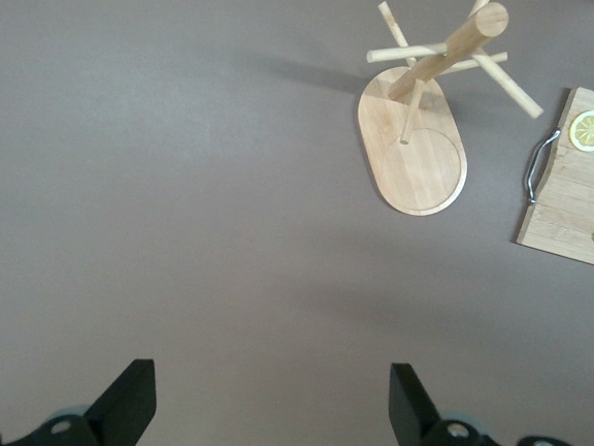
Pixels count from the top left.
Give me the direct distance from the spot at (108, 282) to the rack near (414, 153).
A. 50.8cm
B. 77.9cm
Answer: A. 50.8cm
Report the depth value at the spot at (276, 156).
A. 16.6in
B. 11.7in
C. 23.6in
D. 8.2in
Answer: C. 23.6in
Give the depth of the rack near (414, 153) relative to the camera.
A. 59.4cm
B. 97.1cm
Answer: A. 59.4cm
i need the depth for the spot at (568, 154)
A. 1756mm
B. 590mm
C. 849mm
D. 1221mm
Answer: B. 590mm
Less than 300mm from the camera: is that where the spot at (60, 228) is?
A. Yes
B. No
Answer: B. No
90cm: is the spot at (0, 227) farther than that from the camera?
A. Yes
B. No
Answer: B. No
